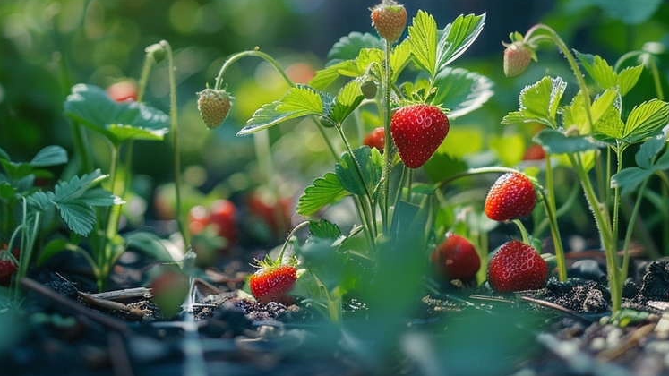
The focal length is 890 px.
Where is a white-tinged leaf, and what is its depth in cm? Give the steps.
Pixel: (286, 109)
Edges: (238, 132), (321, 95)
Span in pixels = √((321 − 238)² + (132 − 95)²) = 91 px
Real span ≈ 4.1 cm
Distance from the camera = focal length × real span ÷ span in pixels = 890 × 4.1 ÷ 91 = 40.1 cm
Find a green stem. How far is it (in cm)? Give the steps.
Pixel: (386, 137)
Edges: (384, 40), (386, 232)
Span in pixels = √((386 − 384)² + (232 − 40)²) = 192 px
Real span ≈ 9.0 cm
Distance from the camera = focal length × real span ÷ span in pixels = 890 × 9.0 ÷ 192 = 41.7 cm
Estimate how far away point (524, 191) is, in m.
0.420
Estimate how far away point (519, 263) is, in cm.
43.4
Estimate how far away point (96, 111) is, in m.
0.469
